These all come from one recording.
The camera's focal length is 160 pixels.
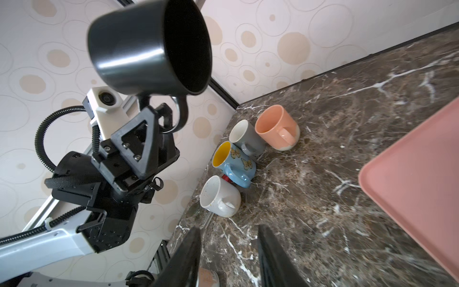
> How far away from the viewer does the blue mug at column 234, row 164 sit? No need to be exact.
Approx. 44 cm
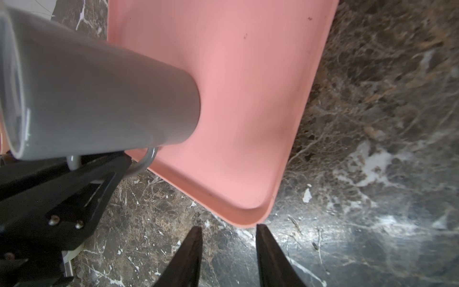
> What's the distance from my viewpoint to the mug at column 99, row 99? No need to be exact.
Approx. 9 cm
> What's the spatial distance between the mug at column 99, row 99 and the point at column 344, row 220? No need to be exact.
Approx. 18 cm
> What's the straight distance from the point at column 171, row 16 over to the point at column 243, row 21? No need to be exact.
Approx. 9 cm
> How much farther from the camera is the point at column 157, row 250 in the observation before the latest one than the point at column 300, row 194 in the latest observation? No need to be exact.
57 cm
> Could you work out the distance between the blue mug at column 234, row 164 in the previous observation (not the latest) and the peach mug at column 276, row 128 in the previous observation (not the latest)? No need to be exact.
Approx. 15 cm
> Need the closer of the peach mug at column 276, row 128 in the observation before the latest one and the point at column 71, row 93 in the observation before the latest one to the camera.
The peach mug at column 276, row 128 in the observation before the latest one
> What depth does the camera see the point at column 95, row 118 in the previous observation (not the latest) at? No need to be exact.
Approx. 23 cm
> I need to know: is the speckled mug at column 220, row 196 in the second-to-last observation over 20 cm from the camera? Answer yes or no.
Yes
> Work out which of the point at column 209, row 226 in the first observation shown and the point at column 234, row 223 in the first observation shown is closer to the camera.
The point at column 234, row 223 in the first observation shown
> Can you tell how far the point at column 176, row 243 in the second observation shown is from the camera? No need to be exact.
Approx. 21 cm
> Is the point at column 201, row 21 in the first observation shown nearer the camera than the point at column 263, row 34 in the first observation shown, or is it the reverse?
The point at column 201, row 21 in the first observation shown
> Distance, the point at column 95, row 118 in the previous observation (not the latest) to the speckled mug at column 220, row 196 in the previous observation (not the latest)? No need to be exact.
Approx. 30 cm
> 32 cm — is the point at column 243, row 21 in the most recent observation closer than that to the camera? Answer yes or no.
Yes
